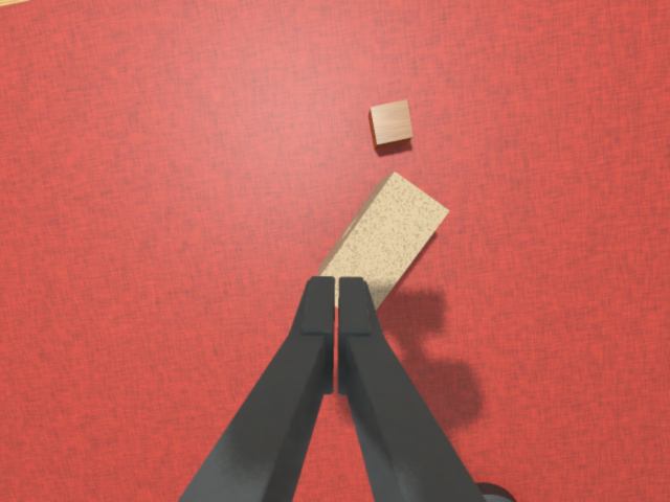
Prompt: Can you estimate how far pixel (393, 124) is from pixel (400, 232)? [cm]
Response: about 11.6 cm

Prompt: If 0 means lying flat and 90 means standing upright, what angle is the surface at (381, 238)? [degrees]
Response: about 0°

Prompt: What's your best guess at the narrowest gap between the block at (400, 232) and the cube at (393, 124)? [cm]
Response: about 3.1 cm

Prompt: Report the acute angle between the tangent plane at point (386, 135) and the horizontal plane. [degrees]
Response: about 1°

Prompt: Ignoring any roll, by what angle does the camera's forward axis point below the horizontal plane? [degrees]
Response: about 82°

